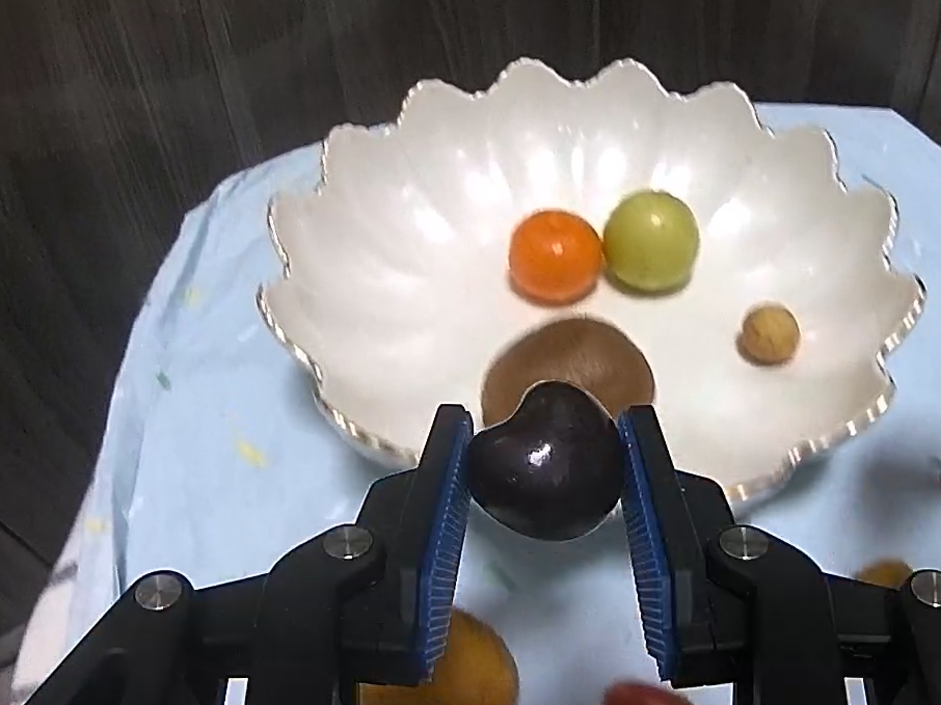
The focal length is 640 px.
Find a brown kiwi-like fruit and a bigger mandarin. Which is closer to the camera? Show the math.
Brown kiwi-like fruit: pixel (577, 350), depth ≈ 22.3 cm
Bigger mandarin: pixel (554, 255), depth ≈ 29.2 cm
Comparison: 22.3 < 29.2
Closer: brown kiwi-like fruit
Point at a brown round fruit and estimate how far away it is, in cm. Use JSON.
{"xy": [467, 697], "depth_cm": 15.0}
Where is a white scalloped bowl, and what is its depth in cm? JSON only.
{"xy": [398, 307], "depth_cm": 30.1}
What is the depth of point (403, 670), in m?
0.060
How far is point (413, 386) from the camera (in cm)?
26.3
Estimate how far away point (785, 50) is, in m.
0.558
